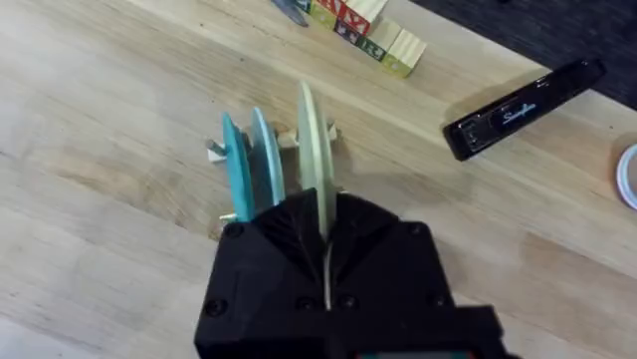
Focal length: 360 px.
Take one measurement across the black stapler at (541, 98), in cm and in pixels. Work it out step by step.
Actual size: about 18.3 cm
Opposite edges: (449, 146), (604, 66)
Size in pixels = sqrt((604 - 449)^2 + (146 - 66)^2) = 174 px
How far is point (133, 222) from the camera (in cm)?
34.9
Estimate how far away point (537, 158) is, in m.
0.403
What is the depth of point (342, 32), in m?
0.375
